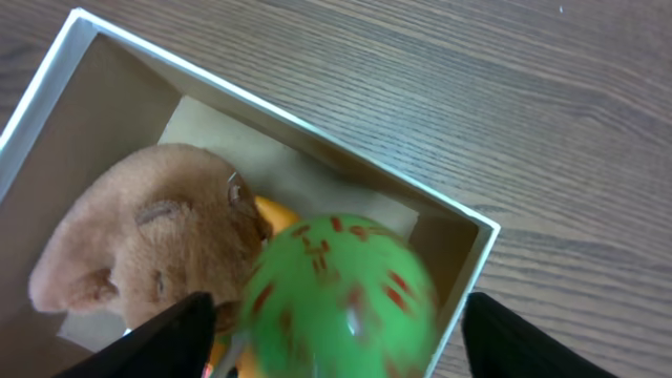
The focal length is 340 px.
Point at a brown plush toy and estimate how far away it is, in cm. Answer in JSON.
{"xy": [162, 231], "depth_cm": 13.4}
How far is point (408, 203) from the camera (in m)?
0.207
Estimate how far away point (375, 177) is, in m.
0.173
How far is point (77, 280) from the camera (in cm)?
15.2
